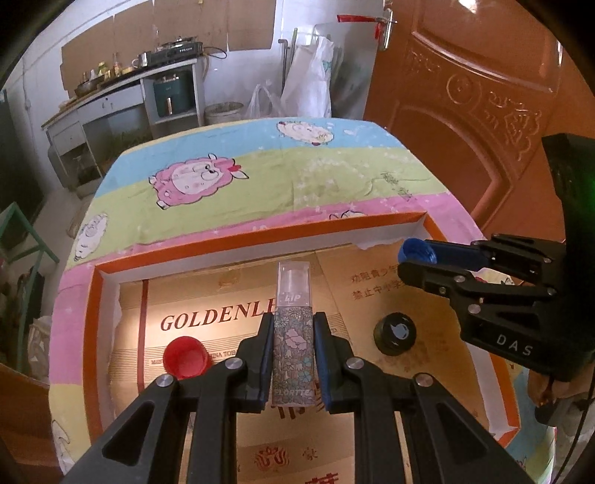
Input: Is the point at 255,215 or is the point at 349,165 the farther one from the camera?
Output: the point at 349,165
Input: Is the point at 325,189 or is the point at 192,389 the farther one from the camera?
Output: the point at 325,189
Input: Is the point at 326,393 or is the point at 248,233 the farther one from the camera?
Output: the point at 248,233
